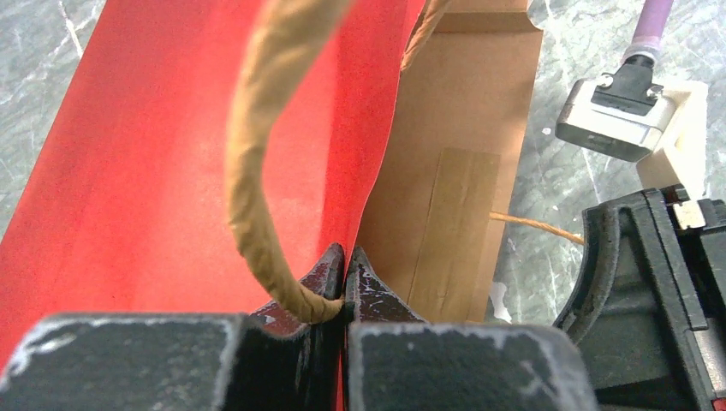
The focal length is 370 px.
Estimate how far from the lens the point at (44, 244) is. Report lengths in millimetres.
250 millimetres.
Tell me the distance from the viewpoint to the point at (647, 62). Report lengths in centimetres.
14.7 centimetres.
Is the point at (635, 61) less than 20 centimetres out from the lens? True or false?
True.
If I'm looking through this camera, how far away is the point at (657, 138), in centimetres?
14.9 centimetres.
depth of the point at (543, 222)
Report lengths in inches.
12.0 inches.
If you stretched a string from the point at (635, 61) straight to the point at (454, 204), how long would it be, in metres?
0.132 metres.
